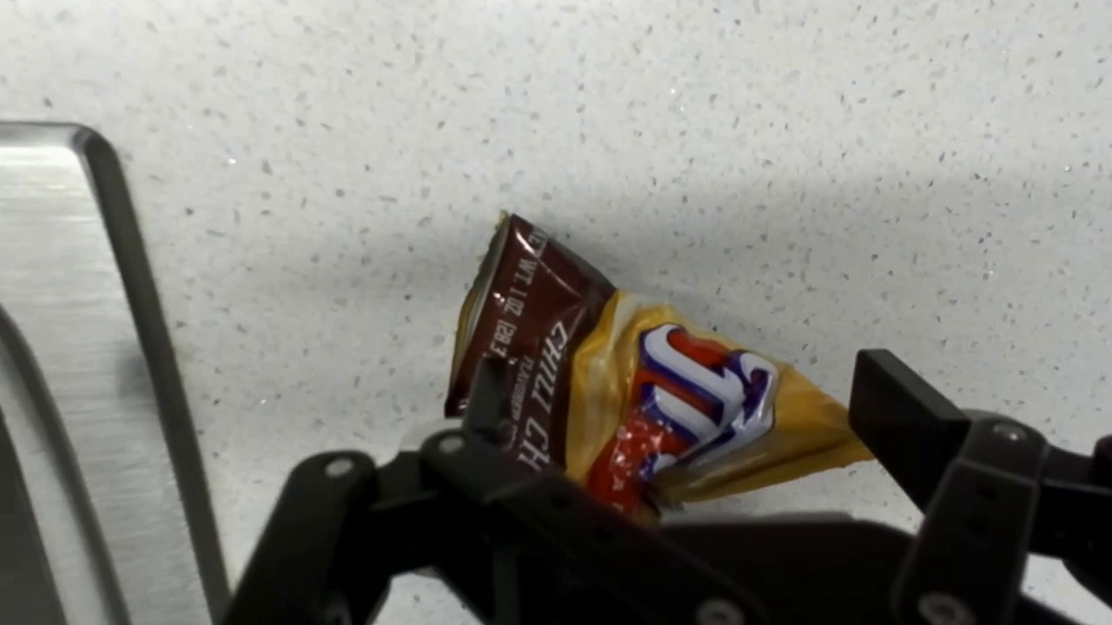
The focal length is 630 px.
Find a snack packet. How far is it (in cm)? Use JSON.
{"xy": [673, 419], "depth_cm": 15.8}
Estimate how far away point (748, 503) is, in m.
0.241
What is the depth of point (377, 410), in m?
0.201
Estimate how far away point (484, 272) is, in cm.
17.9
